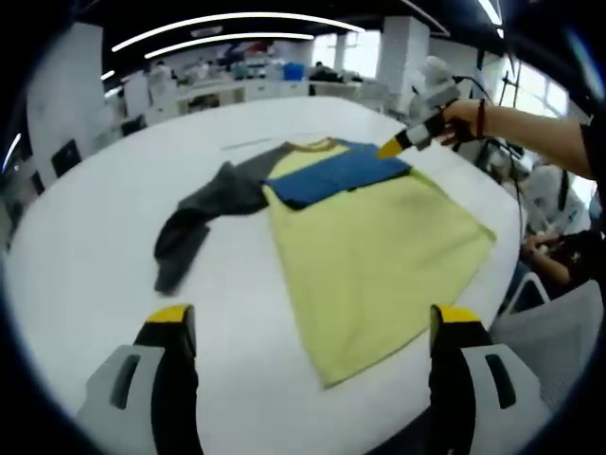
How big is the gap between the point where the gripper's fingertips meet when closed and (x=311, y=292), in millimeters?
71

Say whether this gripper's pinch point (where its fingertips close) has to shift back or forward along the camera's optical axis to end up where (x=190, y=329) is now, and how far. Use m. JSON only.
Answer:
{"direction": "back", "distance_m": 0.048}

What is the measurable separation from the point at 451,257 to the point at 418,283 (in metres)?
0.081

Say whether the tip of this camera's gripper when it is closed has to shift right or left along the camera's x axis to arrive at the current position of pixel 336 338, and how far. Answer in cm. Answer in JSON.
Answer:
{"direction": "right", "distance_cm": 2.6}

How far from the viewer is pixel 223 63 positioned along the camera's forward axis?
390.1 cm

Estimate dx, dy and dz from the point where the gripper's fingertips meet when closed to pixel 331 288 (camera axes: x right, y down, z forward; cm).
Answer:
(2.4, 1.6, 7.2)

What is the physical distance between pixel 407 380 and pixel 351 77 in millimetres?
4440

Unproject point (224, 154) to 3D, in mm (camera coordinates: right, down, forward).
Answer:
(-191, -151, 405)

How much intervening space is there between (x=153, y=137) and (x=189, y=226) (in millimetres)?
639

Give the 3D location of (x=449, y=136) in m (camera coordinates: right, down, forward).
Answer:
(0.232, -0.144, 0.254)

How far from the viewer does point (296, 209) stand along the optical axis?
0.915 feet

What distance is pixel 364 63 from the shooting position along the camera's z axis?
12.772 ft

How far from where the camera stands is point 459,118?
21.6 cm

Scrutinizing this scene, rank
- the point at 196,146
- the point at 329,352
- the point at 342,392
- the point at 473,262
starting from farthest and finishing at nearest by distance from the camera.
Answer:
the point at 196,146 → the point at 473,262 → the point at 329,352 → the point at 342,392

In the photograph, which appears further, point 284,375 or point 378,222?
point 378,222

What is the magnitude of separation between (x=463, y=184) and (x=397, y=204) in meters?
0.274

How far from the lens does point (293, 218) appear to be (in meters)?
0.265

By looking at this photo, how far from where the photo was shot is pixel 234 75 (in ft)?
13.696

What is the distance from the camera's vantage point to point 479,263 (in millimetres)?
219

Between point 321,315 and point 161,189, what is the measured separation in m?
0.360

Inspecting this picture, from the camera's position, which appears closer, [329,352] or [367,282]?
[329,352]

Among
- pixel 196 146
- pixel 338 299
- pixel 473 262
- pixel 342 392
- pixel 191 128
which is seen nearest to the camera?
pixel 342 392

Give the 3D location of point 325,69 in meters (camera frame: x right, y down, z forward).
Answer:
(0.216, -2.205, 2.297)

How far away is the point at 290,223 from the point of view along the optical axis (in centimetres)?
25.9

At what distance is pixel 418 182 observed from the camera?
36.5 cm

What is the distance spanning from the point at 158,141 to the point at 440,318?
2.619 ft

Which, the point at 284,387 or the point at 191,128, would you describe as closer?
the point at 284,387
